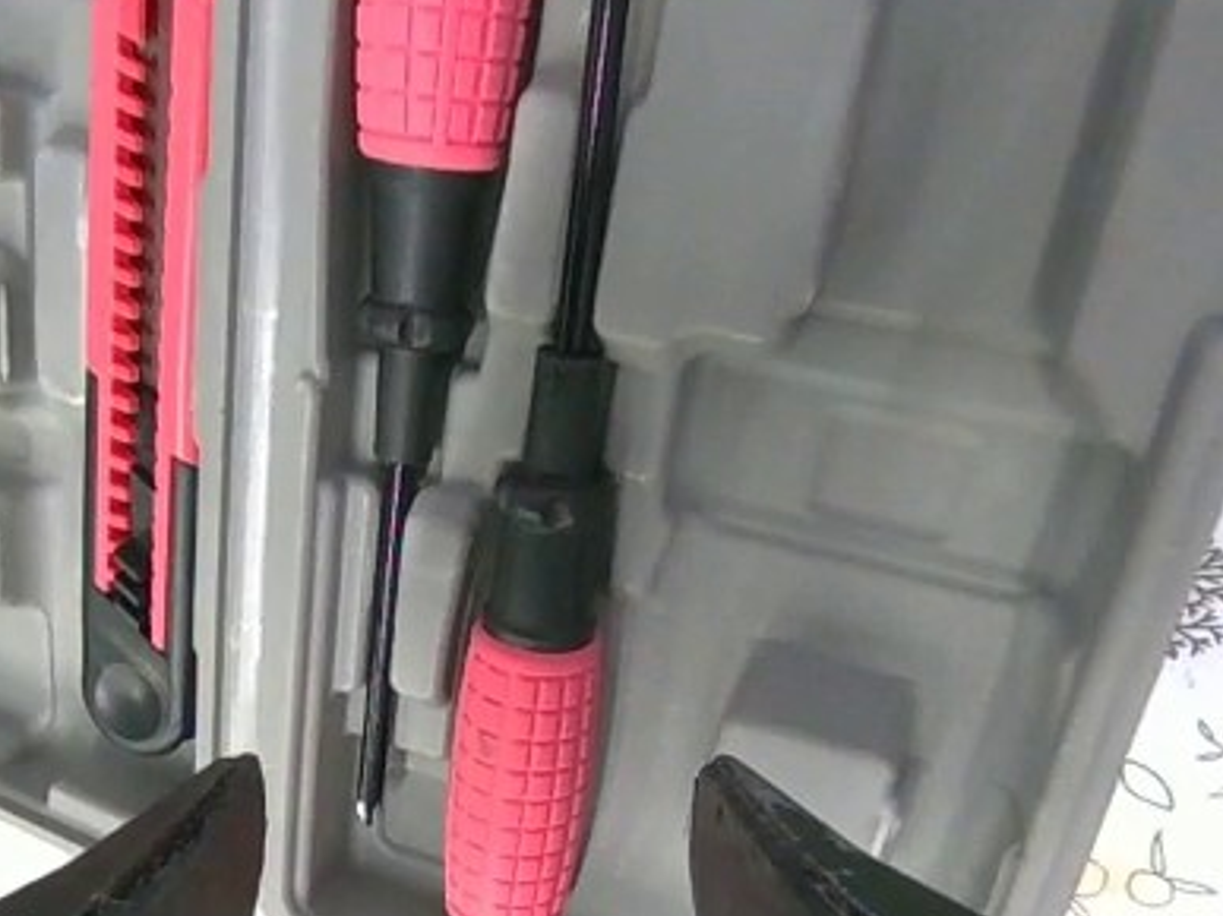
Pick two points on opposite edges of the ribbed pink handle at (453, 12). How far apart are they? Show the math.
Real size ~ 2.2 cm
Endpoints: (358, 12), (529, 12)
Size in the image = 529 - 358 = 171 px
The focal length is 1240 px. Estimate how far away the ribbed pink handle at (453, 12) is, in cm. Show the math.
Distance from the camera = focal length * real size / size in the image = 1240 * 2.2 / 171 = 16.0 cm
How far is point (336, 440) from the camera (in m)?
0.184
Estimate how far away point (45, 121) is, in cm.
20.9
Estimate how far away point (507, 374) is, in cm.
17.6
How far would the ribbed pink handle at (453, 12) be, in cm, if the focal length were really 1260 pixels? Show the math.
Distance from the camera = focal length * real size / size in the image = 1260 * 2.2 / 171 = 16.2 cm
